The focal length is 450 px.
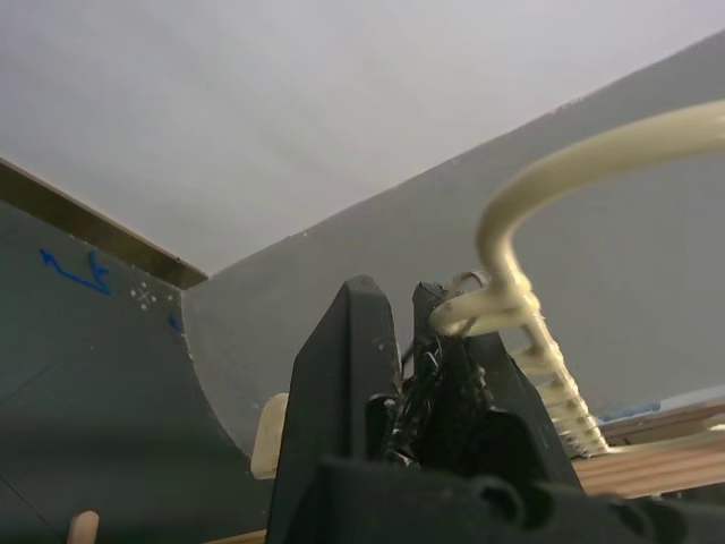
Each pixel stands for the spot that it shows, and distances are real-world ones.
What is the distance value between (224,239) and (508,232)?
0.935 meters

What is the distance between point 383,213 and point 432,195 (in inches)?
3.87

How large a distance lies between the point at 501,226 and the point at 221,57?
647 millimetres

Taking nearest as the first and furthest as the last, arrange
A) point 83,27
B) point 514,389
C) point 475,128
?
point 514,389
point 83,27
point 475,128

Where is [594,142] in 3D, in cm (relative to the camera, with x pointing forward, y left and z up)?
(6.5, -3.4, 1.9)

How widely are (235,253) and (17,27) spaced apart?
1.742 feet

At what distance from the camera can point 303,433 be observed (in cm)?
6.4

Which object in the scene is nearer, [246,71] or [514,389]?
[514,389]

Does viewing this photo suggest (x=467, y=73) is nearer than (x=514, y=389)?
No

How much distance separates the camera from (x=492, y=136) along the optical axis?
818 mm

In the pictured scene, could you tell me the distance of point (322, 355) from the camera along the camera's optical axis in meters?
0.074

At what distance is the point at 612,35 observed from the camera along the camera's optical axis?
68.0 centimetres

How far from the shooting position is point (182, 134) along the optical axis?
71.0cm

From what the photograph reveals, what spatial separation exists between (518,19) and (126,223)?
2.542ft

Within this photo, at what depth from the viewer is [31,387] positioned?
64.7 cm

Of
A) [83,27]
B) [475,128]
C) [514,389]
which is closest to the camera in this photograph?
[514,389]

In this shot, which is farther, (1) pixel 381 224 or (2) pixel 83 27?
(1) pixel 381 224

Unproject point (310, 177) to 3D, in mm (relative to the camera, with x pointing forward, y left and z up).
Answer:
(829, 98, 176)

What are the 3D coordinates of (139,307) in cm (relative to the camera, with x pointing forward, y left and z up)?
(86.8, 43.8, -6.8)

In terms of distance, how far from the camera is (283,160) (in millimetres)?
787

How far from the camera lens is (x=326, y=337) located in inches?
3.02

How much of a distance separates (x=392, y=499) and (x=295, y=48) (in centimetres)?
67.7

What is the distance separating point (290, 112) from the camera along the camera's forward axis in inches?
27.91
